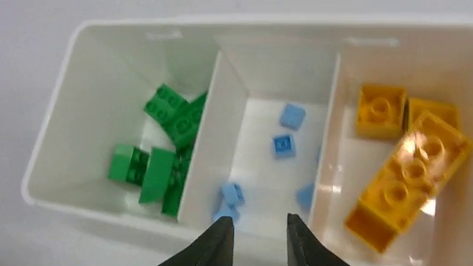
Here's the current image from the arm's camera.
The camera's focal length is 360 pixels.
Imagine showing someone this image flipped left-to-right; which object would they see farther left, the small light blue lego at (293,115) or the green lego at (128,165)?
1: the green lego
2: the small light blue lego
2
If crop_x is updated from the green lego at (128,165)'s center x to the small light blue lego at (293,115)'s center x, does the crop move toward the right or left?
1: left
2: right
2
If the picture loses rows of pixels from its top, does the green lego at (128,165) outlast the small light blue lego at (293,115)?
1: yes
2: no
1
Printing this photo line by line beginning at the top, would the green lego at (128,165) start printing earlier than the small light blue lego at (293,115)?
1: yes
2: no
2
